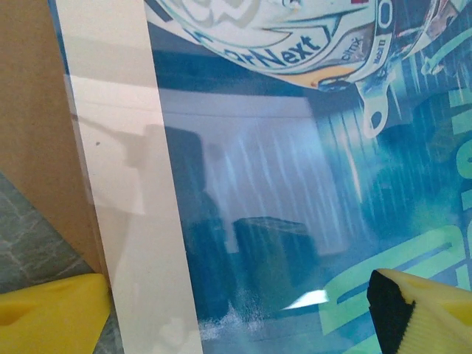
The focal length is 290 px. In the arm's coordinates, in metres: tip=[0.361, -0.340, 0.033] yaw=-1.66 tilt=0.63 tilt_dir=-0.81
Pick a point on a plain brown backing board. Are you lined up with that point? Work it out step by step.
Plain brown backing board: at (41, 151)
Spot straight below the gripper: (211, 266)
Gap right in the image ≈ -0.056 m
Gap up in the image ≈ 0.043 m
Image right, in the arm's axes = (cos(yaw), sin(yaw)) = (cos(-1.66), sin(-1.66)) = (-0.089, -0.996)
Image up, in the arm's axes = (-sin(yaw), cos(yaw)) = (0.996, -0.089)
Move = gap right · image right + gap up · image up = -0.056 · (-0.089, -0.996) + 0.043 · (0.996, -0.089) = (0.048, 0.052) m
Target = tip + move = (0.361, -0.340) + (0.048, 0.052) = (0.409, -0.288) m
Distance to move = √(0.048² + 0.052²) = 0.071 m
Lined up (within 0.02 m)? 0.071 ≥ 0.02, so no
